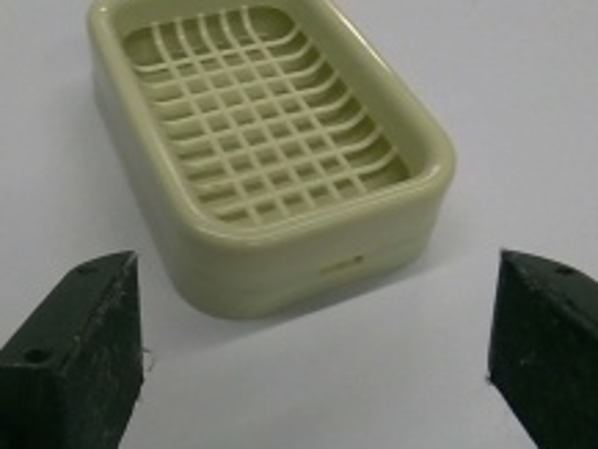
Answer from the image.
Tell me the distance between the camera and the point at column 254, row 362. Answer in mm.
162 mm

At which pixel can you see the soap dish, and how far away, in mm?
column 271, row 130, 200 mm

